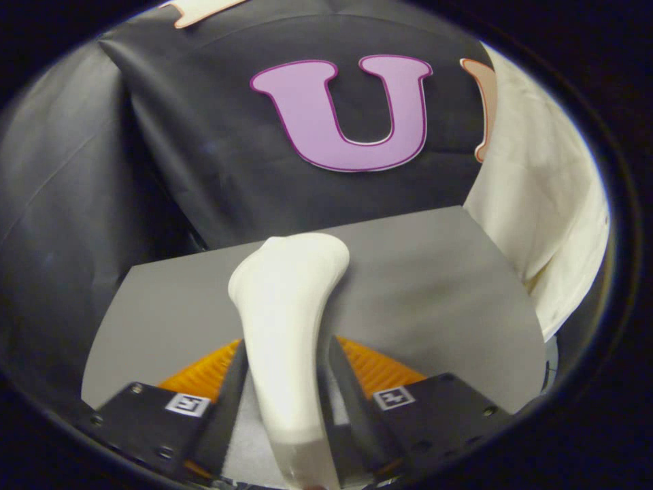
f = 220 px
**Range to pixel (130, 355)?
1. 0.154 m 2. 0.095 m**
1. 0.154 m

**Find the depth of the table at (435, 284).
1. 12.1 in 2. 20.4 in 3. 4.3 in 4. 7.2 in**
4. 7.2 in

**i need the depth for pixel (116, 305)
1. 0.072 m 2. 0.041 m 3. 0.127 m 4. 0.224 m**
4. 0.224 m

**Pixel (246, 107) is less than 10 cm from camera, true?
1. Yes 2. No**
2. No

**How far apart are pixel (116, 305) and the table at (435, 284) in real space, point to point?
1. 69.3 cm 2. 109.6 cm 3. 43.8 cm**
3. 43.8 cm

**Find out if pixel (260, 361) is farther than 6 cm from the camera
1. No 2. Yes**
2. Yes

